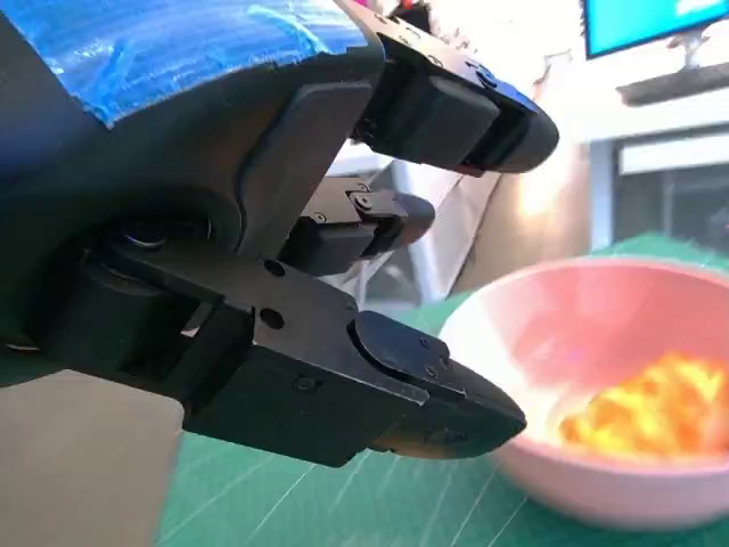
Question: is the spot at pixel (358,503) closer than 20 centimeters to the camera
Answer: nope

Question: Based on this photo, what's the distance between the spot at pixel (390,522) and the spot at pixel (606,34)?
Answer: 1053 millimeters

